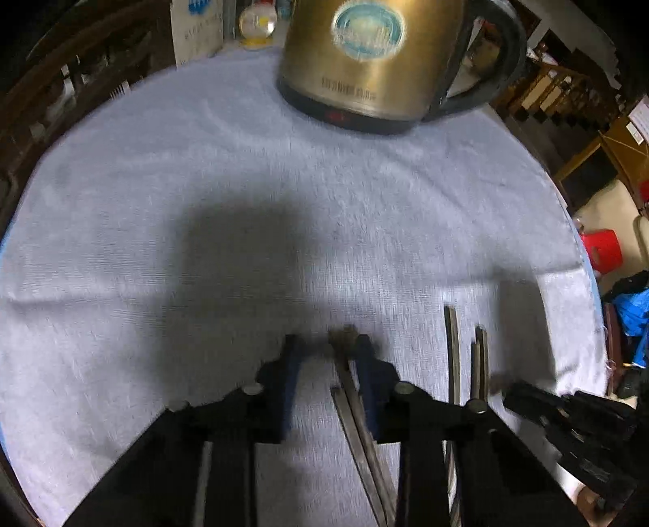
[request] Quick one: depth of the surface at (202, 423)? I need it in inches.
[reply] 2.5 inches
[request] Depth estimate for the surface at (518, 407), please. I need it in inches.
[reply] 3.7 inches
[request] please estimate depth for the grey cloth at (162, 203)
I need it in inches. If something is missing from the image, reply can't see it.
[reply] 5.2 inches
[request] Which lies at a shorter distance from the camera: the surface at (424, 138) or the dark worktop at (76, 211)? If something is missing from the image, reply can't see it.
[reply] can't see it
